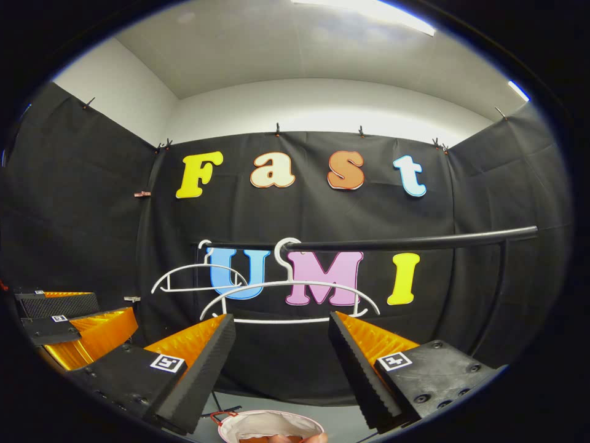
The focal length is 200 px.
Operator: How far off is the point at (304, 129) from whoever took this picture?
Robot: About 1252 mm
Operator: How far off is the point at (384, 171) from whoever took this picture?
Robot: About 1070 mm
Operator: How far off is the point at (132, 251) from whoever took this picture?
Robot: About 856 mm
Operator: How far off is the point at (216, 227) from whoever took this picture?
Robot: About 989 mm
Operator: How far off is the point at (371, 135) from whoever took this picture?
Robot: About 1164 mm
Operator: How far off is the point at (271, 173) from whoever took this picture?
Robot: About 1081 mm
